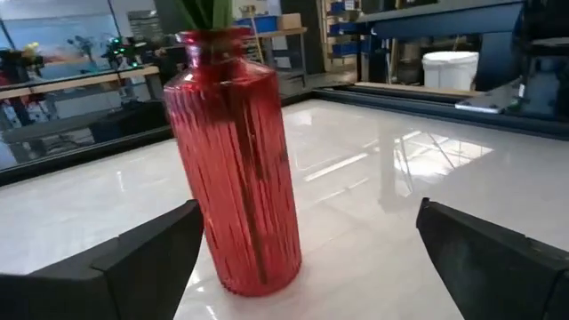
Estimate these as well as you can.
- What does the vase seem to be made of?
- Tinted glass
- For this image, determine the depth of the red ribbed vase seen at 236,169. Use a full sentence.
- The estimated depth of the red ribbed vase seen at 236,169 from the camera is 12.7 centimeters.
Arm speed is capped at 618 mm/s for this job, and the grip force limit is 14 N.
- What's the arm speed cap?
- 618 mm/s
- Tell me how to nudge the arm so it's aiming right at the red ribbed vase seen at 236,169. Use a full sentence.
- To point right at the red ribbed vase seen at 236,169, I need to shift 3.2 centimeters to the left and 0.9 centimeters up.
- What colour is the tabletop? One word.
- White
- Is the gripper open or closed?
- It's open
